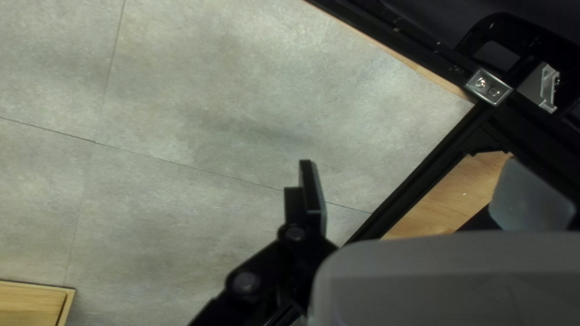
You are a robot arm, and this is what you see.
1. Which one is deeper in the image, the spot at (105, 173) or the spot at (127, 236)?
the spot at (127, 236)
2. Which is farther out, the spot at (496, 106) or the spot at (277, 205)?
the spot at (277, 205)
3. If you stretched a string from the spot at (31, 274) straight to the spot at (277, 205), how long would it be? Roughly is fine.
roughly 28 cm
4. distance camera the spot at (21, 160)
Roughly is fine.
roughly 26 cm
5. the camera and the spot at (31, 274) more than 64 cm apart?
no
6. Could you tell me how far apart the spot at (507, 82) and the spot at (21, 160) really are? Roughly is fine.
roughly 41 cm
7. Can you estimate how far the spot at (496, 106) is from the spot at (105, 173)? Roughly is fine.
roughly 35 cm
